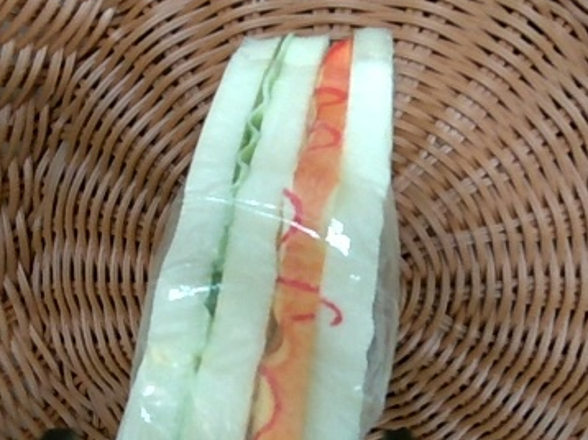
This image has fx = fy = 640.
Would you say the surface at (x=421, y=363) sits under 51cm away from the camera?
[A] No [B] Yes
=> B
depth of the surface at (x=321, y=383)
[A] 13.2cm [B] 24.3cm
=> A
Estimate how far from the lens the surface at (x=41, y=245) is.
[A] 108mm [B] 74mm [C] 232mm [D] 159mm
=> C
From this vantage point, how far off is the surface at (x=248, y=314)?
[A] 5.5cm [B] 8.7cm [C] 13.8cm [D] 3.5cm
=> C
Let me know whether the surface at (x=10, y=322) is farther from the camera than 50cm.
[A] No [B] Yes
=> A
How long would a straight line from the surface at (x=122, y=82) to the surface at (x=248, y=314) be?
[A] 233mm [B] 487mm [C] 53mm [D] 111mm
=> D
